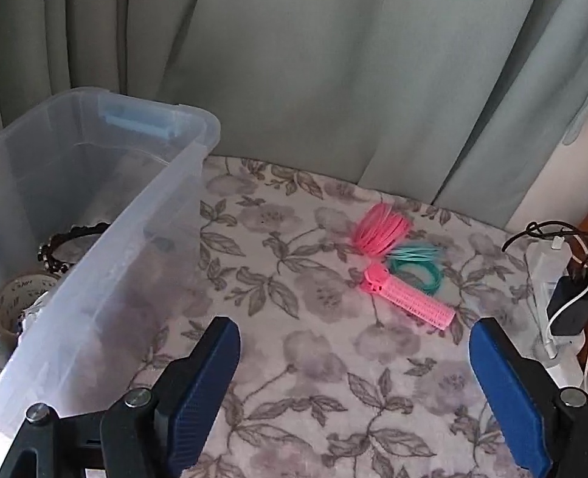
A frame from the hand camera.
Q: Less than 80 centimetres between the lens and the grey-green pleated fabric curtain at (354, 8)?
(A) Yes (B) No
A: A
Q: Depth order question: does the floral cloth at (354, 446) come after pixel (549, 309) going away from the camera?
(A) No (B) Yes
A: A
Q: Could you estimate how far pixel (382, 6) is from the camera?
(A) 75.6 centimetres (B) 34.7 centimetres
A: B
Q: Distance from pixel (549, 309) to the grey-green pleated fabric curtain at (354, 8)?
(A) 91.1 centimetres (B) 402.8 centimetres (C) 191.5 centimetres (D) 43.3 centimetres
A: D
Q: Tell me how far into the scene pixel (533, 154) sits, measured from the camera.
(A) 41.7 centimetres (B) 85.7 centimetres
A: A
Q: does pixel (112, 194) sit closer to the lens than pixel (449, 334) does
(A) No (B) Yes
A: A
